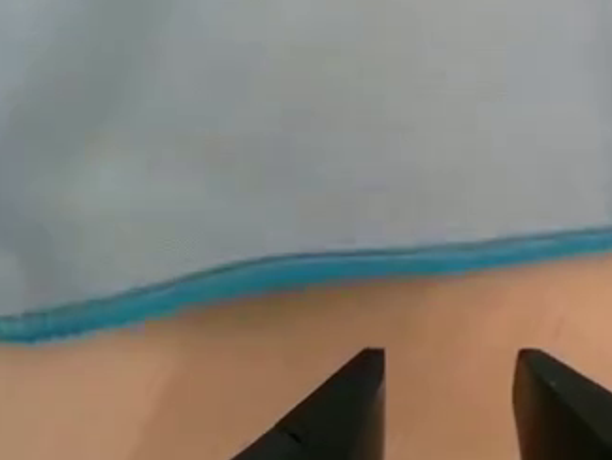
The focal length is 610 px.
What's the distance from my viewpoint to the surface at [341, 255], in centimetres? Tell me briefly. About 12.5 centimetres.
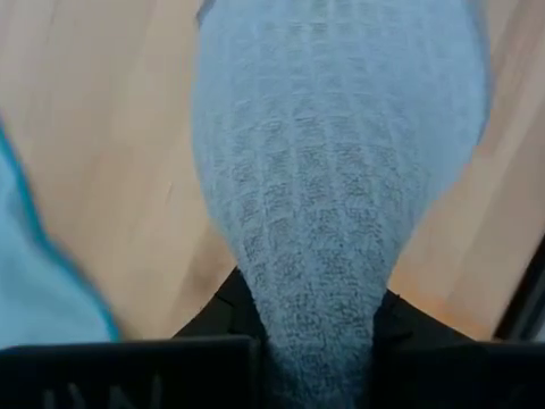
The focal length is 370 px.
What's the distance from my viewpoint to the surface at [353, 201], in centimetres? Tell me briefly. About 7.7 centimetres.
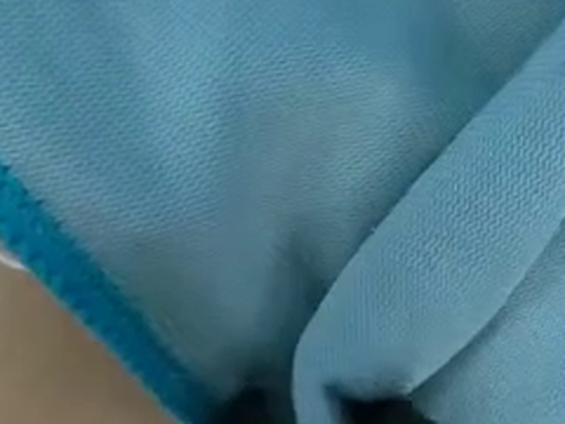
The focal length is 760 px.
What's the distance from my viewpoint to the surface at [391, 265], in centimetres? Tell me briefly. About 10.7 centimetres.
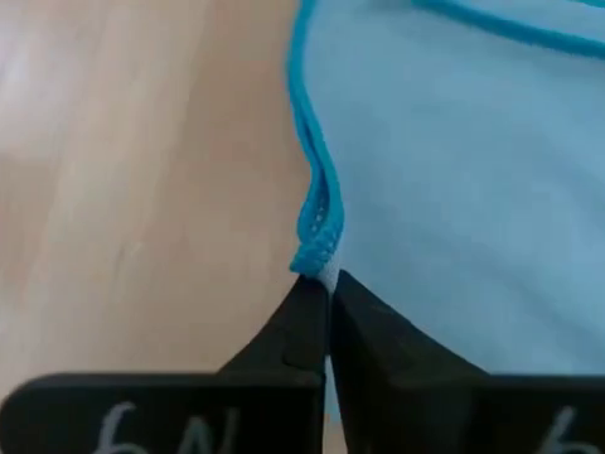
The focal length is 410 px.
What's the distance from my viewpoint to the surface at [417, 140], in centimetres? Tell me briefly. About 15.8 centimetres.
